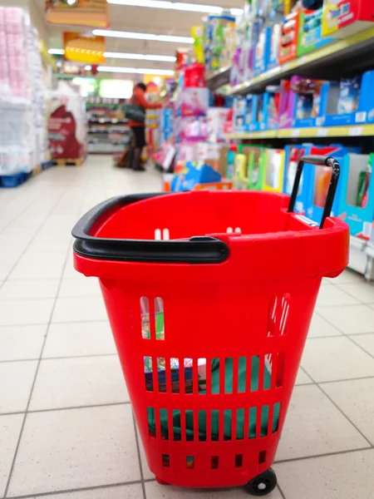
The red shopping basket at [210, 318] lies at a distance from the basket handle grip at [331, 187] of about 31.6 cm.
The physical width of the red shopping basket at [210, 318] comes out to 34.0 cm.
